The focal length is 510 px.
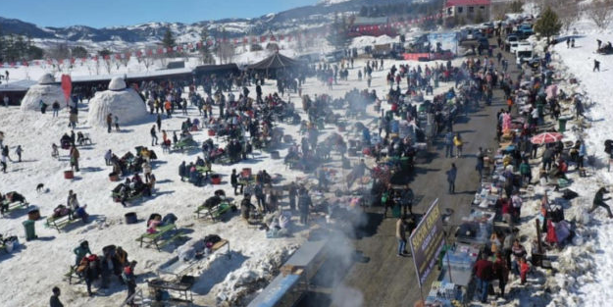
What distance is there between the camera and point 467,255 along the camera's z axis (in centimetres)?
1250

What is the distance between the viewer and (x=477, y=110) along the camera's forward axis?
30255 mm

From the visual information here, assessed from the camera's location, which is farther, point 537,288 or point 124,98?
point 124,98

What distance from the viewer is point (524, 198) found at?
56.4ft

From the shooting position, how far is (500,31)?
67.1 metres

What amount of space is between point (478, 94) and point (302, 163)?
47.6 ft

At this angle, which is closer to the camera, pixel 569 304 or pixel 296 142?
pixel 569 304

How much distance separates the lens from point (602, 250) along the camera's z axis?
13313 mm

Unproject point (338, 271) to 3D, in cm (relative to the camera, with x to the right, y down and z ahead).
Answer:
(86, 312, 1360)

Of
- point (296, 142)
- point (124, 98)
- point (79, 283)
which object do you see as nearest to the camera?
point (79, 283)

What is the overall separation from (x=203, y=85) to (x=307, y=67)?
10.4 meters

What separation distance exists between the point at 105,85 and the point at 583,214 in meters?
38.5

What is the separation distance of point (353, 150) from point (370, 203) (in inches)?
236

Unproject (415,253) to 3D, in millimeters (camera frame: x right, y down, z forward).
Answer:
(2055, 1888, 9661)

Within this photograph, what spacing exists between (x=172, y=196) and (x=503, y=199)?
12737 mm

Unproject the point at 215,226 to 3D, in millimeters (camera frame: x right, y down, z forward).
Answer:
(-3120, 2483, 17578)

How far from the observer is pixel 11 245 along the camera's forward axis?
17.5m

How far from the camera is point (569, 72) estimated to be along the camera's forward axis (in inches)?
1427

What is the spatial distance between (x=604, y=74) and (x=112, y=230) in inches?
1254

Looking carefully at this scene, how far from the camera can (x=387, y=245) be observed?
14.8 metres

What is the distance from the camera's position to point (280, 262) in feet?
46.6

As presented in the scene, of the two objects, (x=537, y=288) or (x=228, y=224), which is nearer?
(x=537, y=288)

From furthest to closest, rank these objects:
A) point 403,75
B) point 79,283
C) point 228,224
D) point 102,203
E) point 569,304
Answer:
1. point 403,75
2. point 102,203
3. point 228,224
4. point 79,283
5. point 569,304
